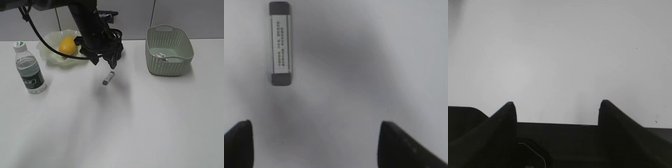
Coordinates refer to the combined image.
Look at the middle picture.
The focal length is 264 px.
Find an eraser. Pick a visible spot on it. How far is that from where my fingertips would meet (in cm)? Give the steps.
Where the fingertips would meet: at (315, 147), depth ≈ 12.0 cm
Eraser: at (280, 44), depth ≈ 19.9 cm
Forward = object depth − fingertip depth = 19.9 − 12.0 = 7.9 cm
Right of the fingertips ≈ -2.4 cm
Down from the fingertips ≈ -5.4 cm
Straight-line distance = √(forward² + right² + down²) = √(7.9² + (-2.4)² + (-5.4)²) = 9.9 cm
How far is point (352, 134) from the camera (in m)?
0.225
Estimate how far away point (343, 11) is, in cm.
21.2
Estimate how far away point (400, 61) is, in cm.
22.4
